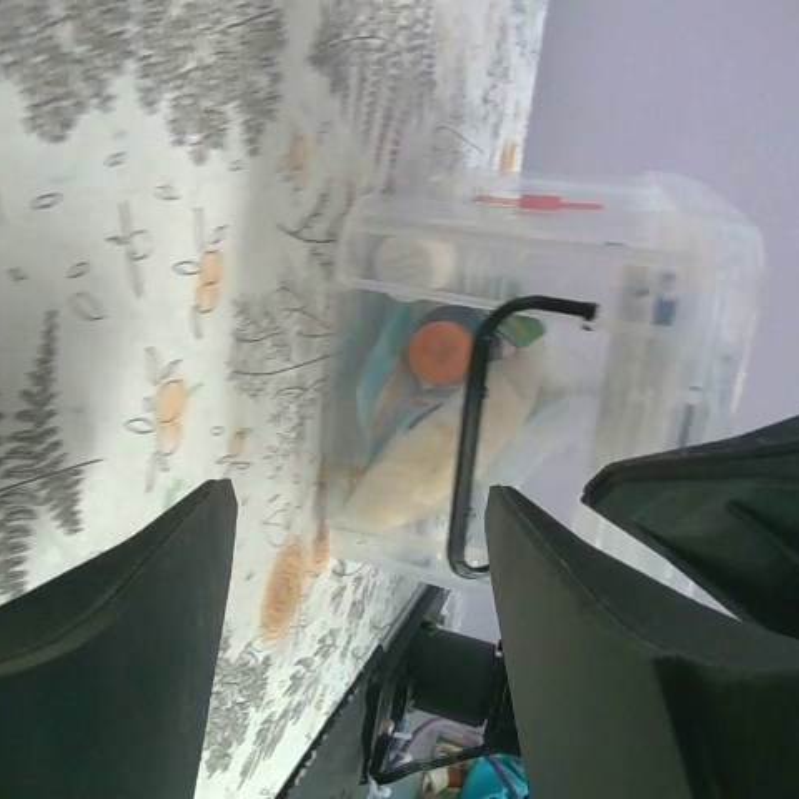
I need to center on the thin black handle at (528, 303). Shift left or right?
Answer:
right
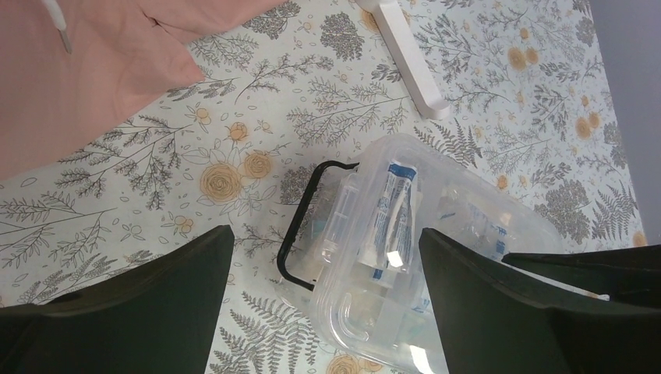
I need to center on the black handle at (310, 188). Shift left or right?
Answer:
left
